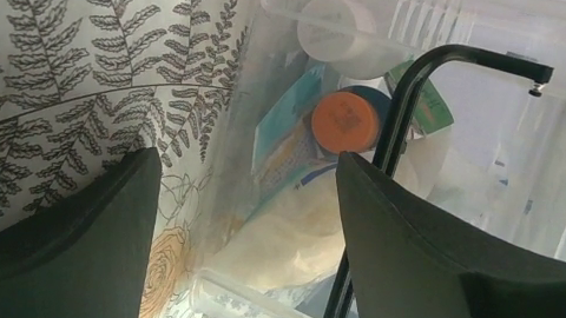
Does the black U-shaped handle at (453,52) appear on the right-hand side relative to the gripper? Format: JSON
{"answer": true}

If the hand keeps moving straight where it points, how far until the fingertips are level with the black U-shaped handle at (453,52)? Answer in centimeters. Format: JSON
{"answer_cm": 1.3}

